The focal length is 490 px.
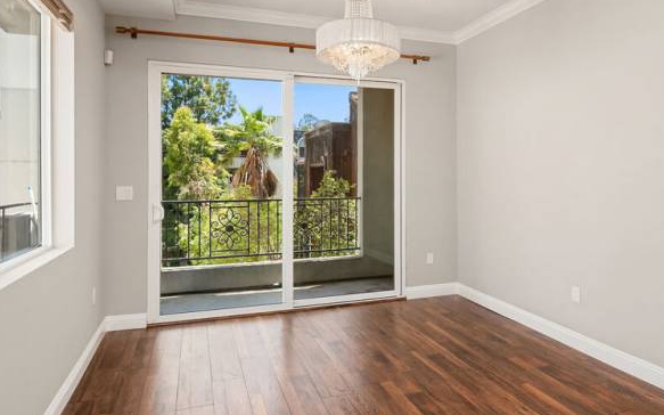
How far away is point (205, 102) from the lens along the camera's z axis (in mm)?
4451

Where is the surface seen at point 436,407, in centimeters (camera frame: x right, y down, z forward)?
(57, 108, 259)

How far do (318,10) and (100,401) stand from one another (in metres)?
3.47

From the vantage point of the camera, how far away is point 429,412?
8.33ft

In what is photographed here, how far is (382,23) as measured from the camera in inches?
116

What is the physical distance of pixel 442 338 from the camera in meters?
3.74

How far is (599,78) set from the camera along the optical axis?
326 cm

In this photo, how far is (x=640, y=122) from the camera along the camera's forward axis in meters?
2.95

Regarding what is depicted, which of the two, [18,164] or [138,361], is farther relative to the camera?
[138,361]

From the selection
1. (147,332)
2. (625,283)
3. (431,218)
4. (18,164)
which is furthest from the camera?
(431,218)

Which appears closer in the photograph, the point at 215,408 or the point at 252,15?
the point at 215,408

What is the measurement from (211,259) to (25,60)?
8.45 feet

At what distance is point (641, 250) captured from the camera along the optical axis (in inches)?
116

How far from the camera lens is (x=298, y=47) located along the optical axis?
453cm

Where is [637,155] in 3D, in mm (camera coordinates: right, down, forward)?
(1934, -328, 2973)

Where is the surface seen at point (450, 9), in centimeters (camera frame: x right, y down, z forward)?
(106, -176, 429)

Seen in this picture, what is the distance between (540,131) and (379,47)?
5.50ft

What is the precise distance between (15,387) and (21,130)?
126cm

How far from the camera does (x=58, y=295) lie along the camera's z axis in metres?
2.70

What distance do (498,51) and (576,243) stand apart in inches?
75.8

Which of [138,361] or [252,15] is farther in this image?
[252,15]

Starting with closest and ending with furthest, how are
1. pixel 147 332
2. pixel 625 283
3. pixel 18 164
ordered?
pixel 18 164
pixel 625 283
pixel 147 332

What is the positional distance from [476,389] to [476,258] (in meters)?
2.12
